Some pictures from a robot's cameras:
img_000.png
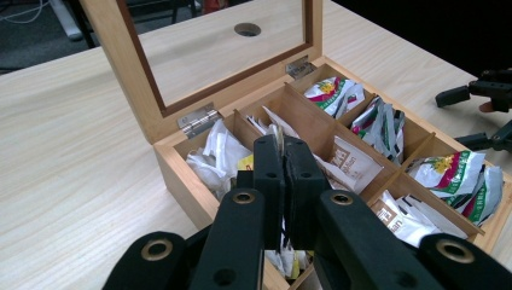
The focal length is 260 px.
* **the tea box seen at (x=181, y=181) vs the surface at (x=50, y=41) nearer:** The tea box seen at (x=181, y=181)
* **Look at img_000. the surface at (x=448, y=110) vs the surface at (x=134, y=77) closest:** The surface at (x=134, y=77)
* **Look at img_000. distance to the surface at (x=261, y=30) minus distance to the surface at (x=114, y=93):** -83 millimeters
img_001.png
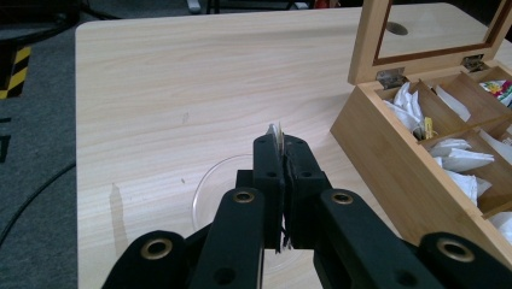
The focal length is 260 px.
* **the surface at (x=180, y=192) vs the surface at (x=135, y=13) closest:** The surface at (x=180, y=192)
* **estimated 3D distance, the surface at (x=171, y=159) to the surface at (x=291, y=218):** 209 millimeters
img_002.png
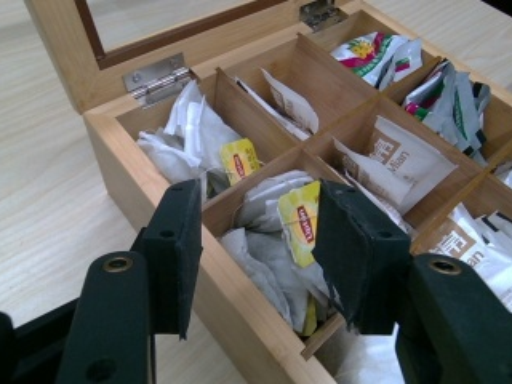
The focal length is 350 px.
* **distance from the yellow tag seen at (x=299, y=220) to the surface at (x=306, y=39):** 149 millimeters
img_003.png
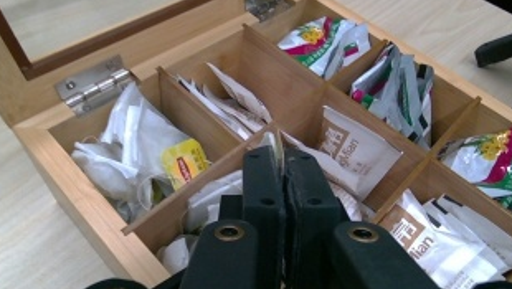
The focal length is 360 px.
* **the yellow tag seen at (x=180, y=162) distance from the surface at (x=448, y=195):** 142 millimeters
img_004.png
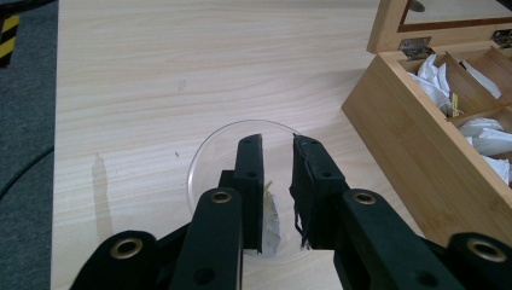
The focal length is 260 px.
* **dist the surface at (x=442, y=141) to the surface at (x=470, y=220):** 59 millimeters
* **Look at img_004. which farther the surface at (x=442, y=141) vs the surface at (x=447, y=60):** The surface at (x=447, y=60)
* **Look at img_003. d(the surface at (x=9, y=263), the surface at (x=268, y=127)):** 168 millimeters
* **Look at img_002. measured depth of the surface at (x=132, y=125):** 180 millimeters
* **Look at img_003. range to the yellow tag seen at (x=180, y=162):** 184 millimeters
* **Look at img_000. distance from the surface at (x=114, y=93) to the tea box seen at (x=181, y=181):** 225 millimeters
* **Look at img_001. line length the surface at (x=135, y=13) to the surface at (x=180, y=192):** 1661 millimeters
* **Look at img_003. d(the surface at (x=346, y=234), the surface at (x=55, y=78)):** 166 millimeters
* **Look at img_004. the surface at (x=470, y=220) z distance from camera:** 186 millimeters
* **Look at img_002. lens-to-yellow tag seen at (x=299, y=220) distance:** 136 millimeters
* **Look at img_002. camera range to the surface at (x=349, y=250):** 85 millimeters
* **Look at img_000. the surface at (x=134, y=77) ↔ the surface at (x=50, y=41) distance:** 1682 millimeters
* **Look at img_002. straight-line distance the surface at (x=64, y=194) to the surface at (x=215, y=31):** 144 millimeters
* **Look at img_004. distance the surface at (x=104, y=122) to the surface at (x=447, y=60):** 326 millimeters
